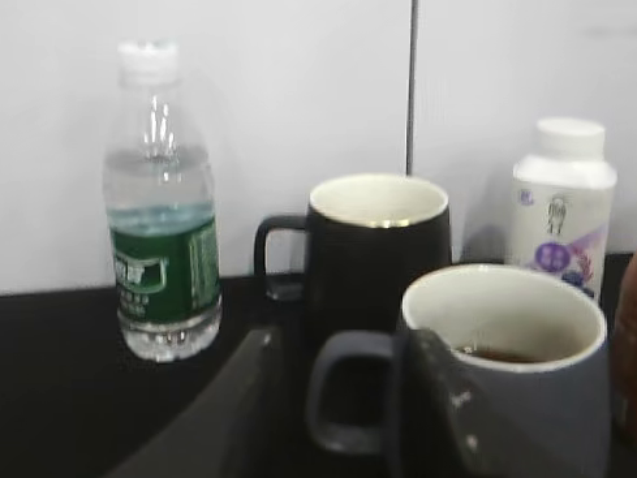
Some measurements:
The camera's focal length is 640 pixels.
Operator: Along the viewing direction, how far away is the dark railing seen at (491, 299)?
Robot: not in view
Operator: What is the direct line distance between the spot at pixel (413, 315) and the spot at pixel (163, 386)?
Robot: roughly 15.5 cm
